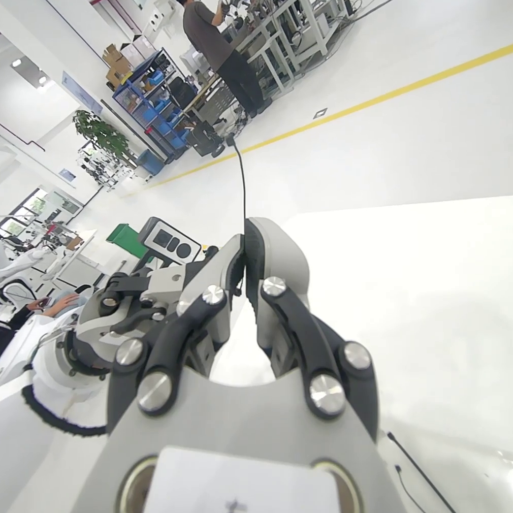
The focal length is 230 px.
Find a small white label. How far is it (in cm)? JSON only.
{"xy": [193, 483], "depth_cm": 4.3}
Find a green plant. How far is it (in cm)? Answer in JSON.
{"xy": [107, 138], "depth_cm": 488.5}
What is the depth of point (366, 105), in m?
1.942
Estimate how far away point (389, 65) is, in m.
2.089
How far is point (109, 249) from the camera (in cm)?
357.6
